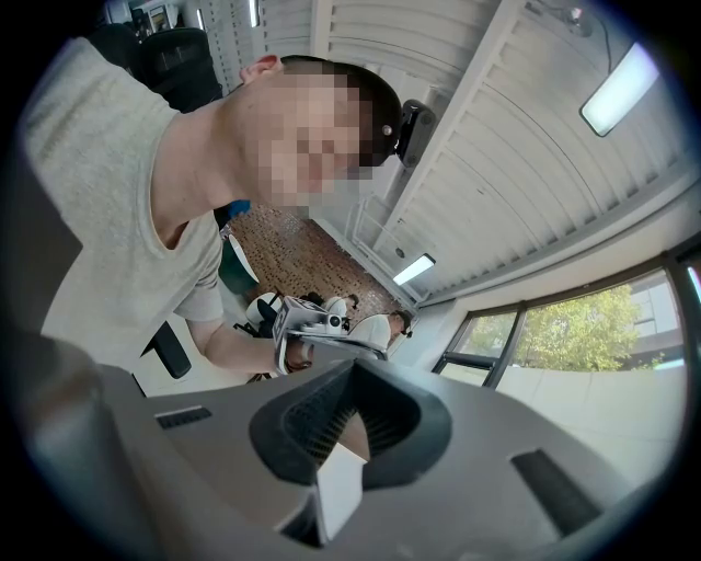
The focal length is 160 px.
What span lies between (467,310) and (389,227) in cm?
184.2

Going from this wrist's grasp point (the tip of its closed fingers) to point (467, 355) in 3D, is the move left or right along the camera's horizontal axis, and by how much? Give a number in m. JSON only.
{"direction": "right", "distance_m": 1.387}

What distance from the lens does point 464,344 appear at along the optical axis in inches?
74.78

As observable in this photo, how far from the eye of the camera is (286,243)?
12.415 feet

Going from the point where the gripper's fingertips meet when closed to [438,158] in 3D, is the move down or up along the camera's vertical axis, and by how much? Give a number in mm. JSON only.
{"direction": "up", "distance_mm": 1304}

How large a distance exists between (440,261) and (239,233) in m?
4.565

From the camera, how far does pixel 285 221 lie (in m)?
3.953

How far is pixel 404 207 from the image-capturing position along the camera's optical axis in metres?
2.077

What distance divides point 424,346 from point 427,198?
198.7cm

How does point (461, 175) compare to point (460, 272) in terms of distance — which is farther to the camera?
point (460, 272)

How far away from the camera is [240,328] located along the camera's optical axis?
6.450ft

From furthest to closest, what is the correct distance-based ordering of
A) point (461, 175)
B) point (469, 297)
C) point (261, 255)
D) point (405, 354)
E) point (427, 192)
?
point (261, 255) → point (405, 354) → point (469, 297) → point (427, 192) → point (461, 175)

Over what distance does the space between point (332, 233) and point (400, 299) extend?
2.209m

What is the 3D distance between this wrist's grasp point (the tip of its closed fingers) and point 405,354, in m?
2.712

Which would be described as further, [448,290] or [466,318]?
[448,290]

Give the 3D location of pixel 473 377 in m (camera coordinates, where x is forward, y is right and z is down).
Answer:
(1.355, 1.298, 1.034)

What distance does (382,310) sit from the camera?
353.5 centimetres

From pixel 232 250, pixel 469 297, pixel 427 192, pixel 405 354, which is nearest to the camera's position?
pixel 427 192

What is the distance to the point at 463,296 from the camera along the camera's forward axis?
2219 mm

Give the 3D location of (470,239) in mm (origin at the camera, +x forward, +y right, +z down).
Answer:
(1757, 1481, -494)

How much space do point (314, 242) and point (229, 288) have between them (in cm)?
213.1

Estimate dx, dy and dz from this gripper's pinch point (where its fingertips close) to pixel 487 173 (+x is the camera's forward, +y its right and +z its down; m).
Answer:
(1.006, 1.280, -1.033)

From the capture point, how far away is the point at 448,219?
1.826 m

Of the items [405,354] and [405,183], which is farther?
[405,354]

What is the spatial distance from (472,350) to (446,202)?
1.832m

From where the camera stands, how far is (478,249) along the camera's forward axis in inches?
69.20

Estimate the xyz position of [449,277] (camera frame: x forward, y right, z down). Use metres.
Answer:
(2.512, 1.647, -0.027)
